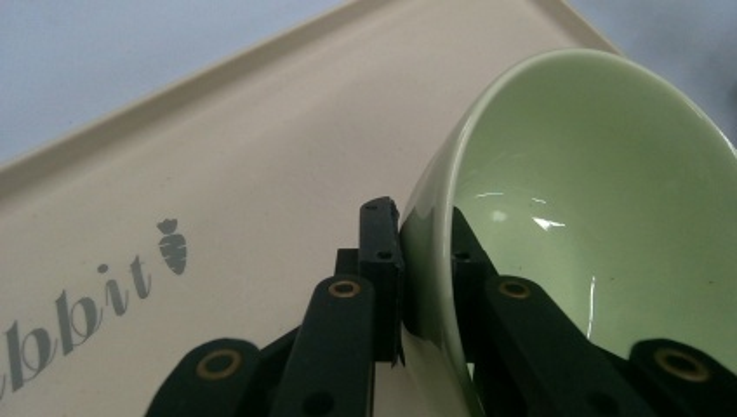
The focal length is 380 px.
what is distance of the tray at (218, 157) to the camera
147 millimeters.

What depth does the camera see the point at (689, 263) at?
109 millimeters.

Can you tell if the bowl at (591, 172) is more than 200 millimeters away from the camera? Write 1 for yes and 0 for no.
0

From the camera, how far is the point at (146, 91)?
150 millimeters.

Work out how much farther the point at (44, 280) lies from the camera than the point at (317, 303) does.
50 millimeters.

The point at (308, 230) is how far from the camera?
145 millimeters.

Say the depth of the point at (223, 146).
149 millimeters.

